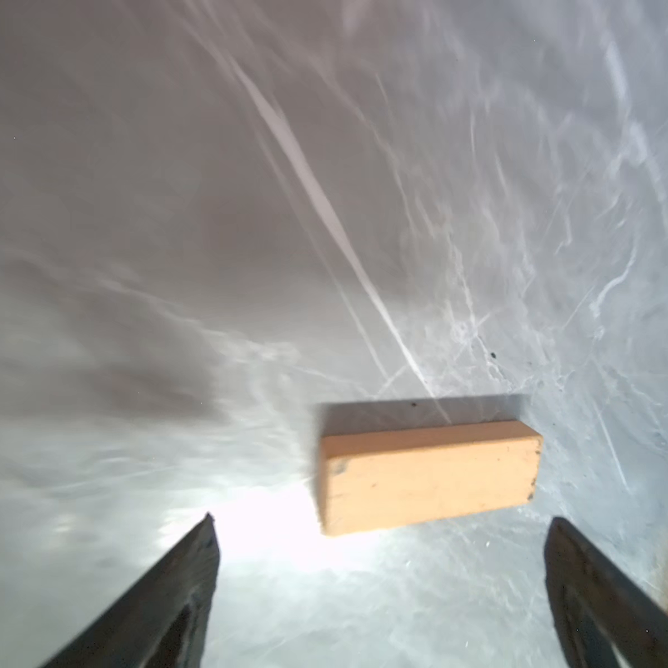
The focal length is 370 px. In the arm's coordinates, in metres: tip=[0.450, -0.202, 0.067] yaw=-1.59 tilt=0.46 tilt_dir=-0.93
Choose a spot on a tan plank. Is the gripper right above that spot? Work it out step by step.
Tan plank: pixel (394, 479)
Spot straight below the gripper: (350, 472)
Error right in the image: about 0.015 m
Error up in the image: about -0.007 m
Image right, in the arm's axes = (cos(yaw), sin(yaw)) = (cos(-1.59), sin(-1.59)) = (-0.019, -1.000)
Image up, in the arm's axes = (-sin(yaw), cos(yaw)) = (1.000, -0.019)
Move = error right * image right + error up * image up = 0.015 * (-0.019, -1.000) + (-0.007) * (1.000, -0.019) = (-0.007, -0.015) m
New position = tip + move = (0.450, -0.202) + (-0.007, -0.015) = (0.443, -0.217) m
Length of the move = sqrt((-0.007)^2 + (-0.015)^2) = 0.017 m
Lined up (within 0.02 m)? 0.017 < 0.02, so yes
